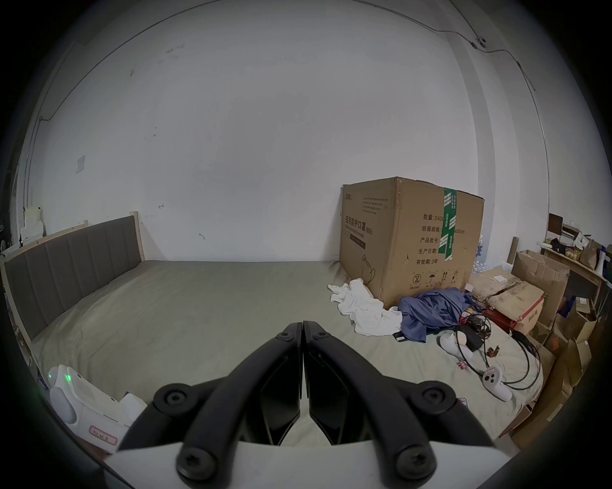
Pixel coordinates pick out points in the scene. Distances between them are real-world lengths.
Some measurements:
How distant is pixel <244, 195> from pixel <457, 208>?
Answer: Somewhere around 1.107 meters.
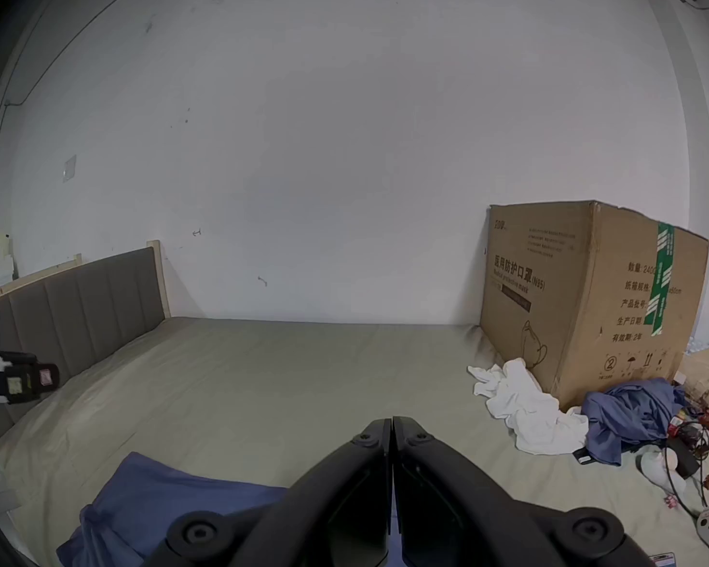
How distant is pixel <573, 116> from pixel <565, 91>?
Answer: Somewhere around 0.127 meters.
